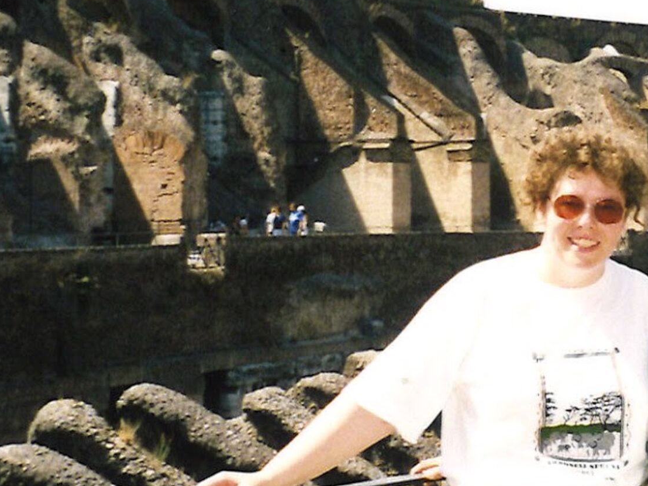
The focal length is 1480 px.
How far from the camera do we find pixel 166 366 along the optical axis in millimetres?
15808

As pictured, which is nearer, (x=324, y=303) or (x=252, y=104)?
(x=324, y=303)

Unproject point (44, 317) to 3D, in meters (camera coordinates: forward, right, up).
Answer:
(14.41, -2.67, -0.72)

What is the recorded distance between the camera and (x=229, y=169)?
2231cm

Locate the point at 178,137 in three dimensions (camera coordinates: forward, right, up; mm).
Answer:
(19451, -1883, 1379)

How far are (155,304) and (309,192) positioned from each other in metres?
7.84

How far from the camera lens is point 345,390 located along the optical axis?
365 centimetres

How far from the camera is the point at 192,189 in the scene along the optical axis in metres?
19.5

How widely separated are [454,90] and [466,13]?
3.53m

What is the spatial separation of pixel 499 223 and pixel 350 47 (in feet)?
14.9

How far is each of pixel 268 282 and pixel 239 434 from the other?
6.82 meters

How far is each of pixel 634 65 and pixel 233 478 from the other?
27.9 meters

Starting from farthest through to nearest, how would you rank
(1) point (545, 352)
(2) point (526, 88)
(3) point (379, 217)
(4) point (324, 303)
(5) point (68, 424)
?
1. (2) point (526, 88)
2. (3) point (379, 217)
3. (4) point (324, 303)
4. (5) point (68, 424)
5. (1) point (545, 352)

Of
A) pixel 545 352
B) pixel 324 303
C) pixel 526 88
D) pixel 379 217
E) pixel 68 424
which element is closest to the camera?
pixel 545 352

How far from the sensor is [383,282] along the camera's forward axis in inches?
728

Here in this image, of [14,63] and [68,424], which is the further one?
[14,63]

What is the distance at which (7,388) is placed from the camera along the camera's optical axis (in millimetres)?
14128

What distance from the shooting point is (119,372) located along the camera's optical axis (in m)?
15.2

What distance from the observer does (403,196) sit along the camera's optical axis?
22045mm

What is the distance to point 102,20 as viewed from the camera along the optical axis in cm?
2325

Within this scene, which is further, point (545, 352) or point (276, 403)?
point (276, 403)

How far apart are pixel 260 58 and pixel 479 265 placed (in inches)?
832

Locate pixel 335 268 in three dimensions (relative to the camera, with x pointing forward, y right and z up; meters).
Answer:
(17.88, 0.15, -0.31)
